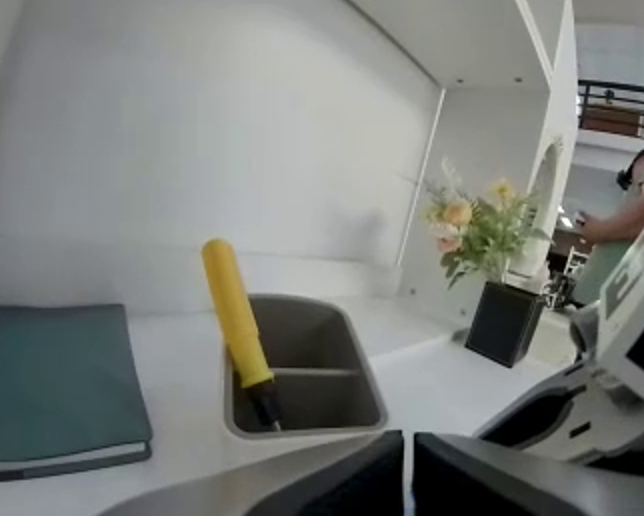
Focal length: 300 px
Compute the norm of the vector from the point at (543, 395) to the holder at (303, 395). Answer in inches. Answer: 6.0 inches
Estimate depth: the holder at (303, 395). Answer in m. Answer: 0.190 metres
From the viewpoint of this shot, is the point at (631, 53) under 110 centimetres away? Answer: no
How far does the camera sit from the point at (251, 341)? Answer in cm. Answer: 17.4 centimetres
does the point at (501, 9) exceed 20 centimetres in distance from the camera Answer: yes
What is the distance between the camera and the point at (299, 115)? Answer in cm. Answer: 44.6 centimetres
